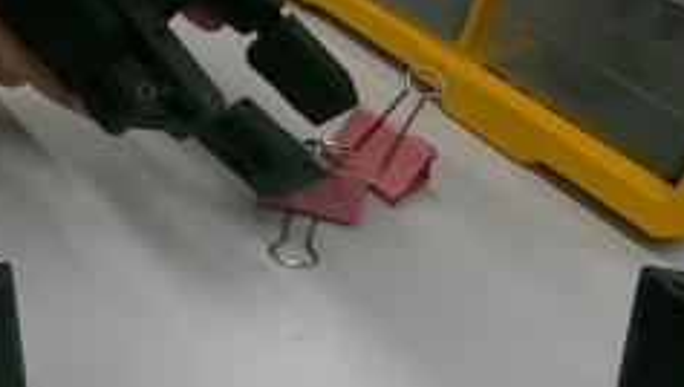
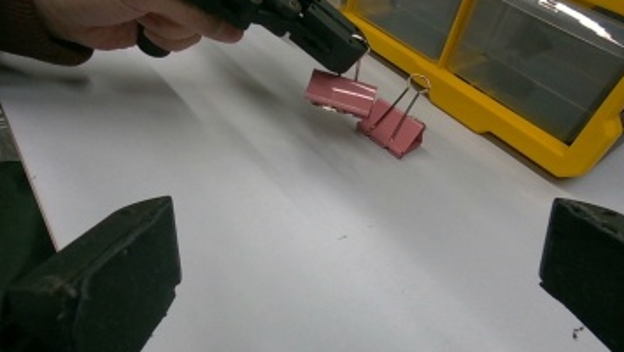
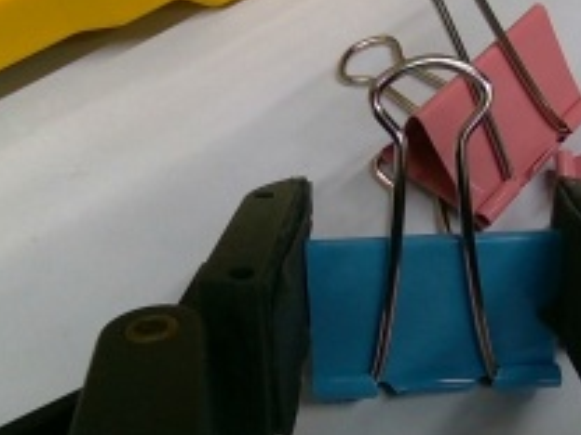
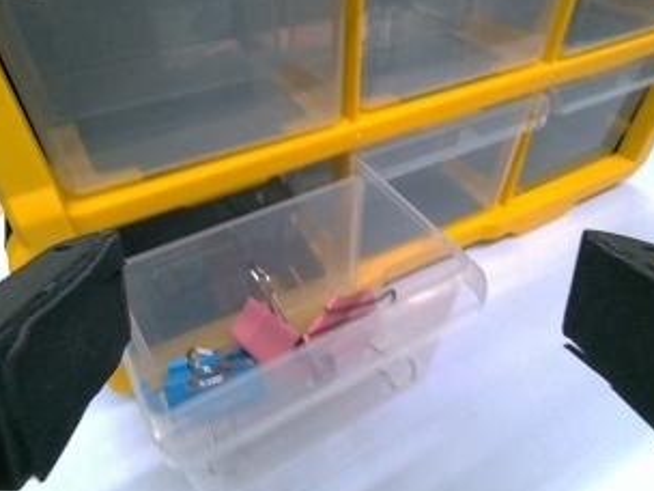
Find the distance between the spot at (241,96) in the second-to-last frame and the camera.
0.142 m

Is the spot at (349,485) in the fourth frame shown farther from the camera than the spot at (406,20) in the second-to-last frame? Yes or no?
yes

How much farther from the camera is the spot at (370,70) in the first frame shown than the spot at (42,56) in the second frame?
0.104 m

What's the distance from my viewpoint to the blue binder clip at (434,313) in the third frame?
0.089 m

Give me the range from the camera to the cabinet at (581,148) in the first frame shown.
0.290 m

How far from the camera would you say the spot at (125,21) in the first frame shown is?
0.171 m

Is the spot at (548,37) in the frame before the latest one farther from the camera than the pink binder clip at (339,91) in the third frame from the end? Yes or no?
no

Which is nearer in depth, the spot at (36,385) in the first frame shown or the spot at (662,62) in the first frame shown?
the spot at (36,385) in the first frame shown

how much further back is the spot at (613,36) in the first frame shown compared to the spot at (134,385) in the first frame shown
0.109 m

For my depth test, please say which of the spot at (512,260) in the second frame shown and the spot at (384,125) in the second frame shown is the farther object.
the spot at (384,125) in the second frame shown

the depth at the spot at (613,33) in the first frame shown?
0.281 m

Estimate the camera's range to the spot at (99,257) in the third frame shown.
0.124 m

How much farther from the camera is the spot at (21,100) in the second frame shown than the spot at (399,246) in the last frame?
0.055 m

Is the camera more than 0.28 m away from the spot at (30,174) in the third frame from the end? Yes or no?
no

